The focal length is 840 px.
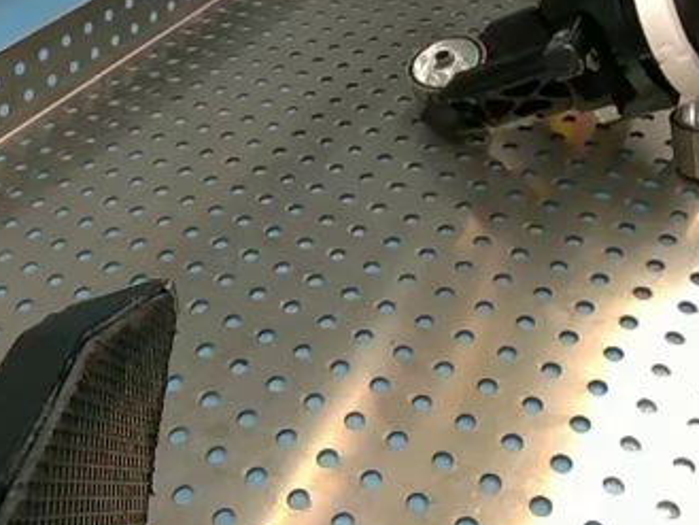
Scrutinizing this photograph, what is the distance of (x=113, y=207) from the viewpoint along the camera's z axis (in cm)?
34.9

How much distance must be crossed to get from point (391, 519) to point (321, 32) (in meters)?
0.286

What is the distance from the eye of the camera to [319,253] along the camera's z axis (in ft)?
1.043

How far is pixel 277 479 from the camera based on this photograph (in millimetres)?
250

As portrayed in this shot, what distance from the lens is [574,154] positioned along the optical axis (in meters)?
0.347

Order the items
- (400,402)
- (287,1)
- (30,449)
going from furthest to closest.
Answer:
(287,1) > (400,402) > (30,449)

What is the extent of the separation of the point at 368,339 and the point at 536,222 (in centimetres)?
8.3

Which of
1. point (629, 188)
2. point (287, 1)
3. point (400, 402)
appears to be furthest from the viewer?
point (287, 1)

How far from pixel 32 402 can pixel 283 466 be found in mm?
185

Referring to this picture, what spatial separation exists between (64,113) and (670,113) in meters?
0.285

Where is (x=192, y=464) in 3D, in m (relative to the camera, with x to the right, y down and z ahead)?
(-0.047, 0.060, 0.256)

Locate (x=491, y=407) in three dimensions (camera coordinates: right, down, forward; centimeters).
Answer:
(4.3, 4.4, 26.0)

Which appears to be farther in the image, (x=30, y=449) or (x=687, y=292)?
(x=687, y=292)

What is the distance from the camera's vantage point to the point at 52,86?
0.411m

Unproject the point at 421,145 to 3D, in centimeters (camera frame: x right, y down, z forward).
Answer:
(3.1, -5.1, 36.0)

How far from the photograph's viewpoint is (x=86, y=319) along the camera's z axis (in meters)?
0.088

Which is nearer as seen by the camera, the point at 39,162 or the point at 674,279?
the point at 674,279

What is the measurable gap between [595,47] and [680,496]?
16.3cm

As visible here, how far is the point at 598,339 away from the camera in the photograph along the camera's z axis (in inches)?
10.84

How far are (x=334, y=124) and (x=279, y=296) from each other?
0.108m

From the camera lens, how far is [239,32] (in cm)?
45.2

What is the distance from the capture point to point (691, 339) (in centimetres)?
27.2
